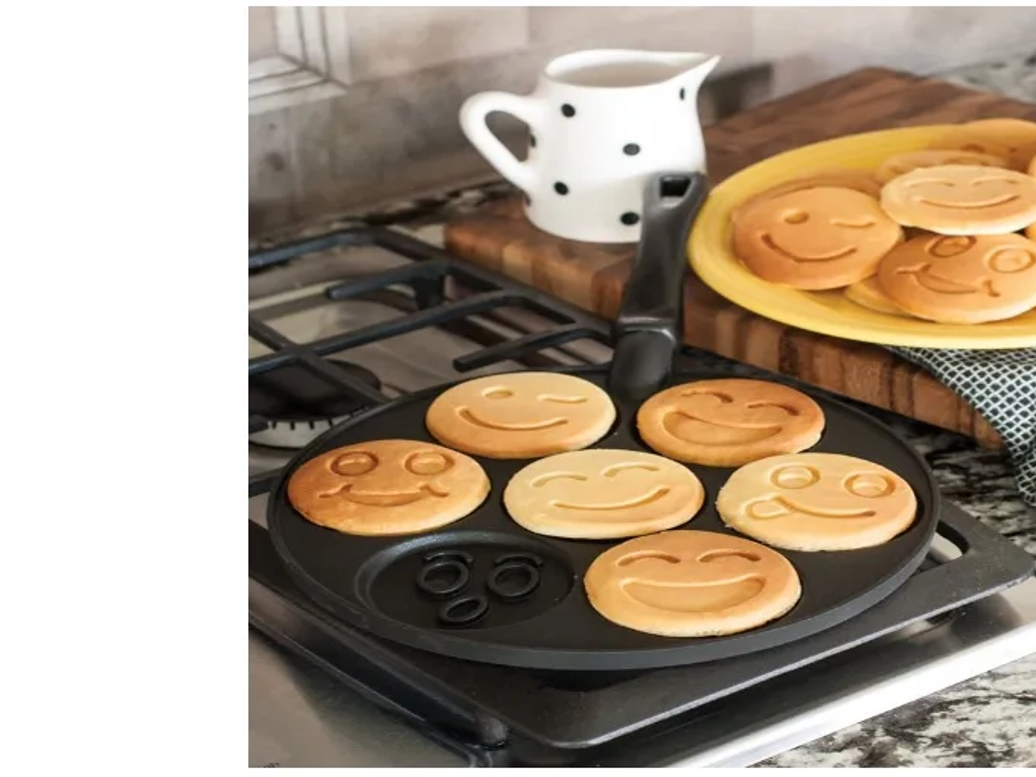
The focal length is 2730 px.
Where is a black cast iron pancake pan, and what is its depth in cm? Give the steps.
Location: (538, 572)
Endpoints: (300, 585), (899, 439)
Apparent size = sqrt((899 - 300)^2 + (585 - 439)^2) = 617 px
True size ≈ 24.4 cm
Distance = focal length * true size / apparent size = 2730 * 24.4 / 617 = 108.0 cm
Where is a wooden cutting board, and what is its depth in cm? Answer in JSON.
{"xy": [792, 343], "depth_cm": 129.0}
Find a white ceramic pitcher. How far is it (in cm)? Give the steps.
Location: (596, 137)
Endpoints: (505, 177), (718, 61)
Apparent size = sqrt((718 - 505)^2 + (177 - 61)^2) = 243 px
True size ≈ 12.3 cm
Distance = focal length * true size / apparent size = 2730 * 12.3 / 243 = 138.2 cm
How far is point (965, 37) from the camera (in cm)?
184.0
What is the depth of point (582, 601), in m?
1.06
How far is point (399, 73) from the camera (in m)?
1.56
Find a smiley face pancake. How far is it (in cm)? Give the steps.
Location: (692, 584)
Endpoints: (584, 584), (802, 587)
Apparent size = sqrt((802 - 584)^2 + (587 - 584)^2) = 218 px
True size ≈ 8.5 cm
Distance = focal length * true size / apparent size = 2730 * 8.5 / 218 = 106.4 cm
